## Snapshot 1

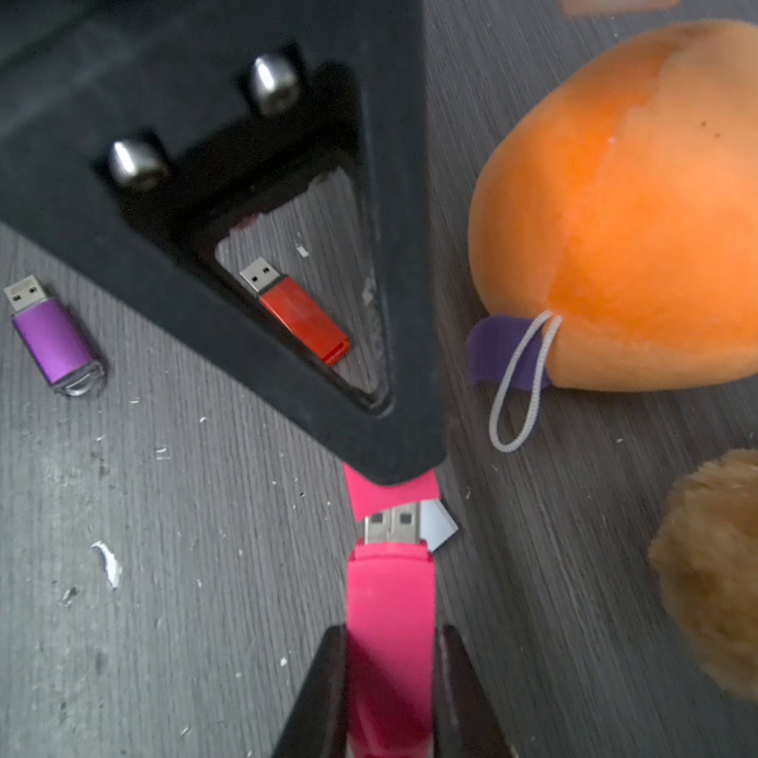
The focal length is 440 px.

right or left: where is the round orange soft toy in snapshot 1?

right

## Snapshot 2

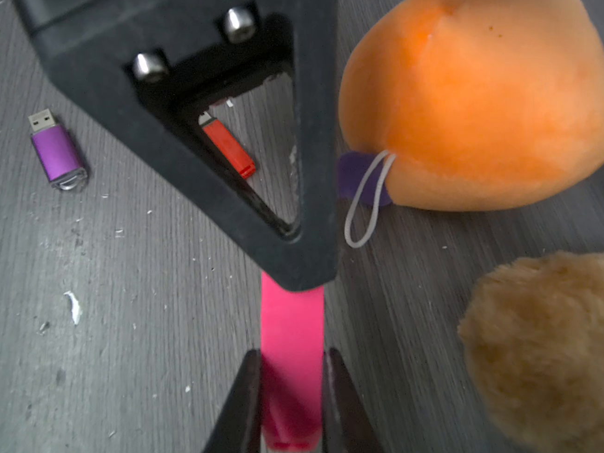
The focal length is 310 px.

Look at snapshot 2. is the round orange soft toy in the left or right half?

right

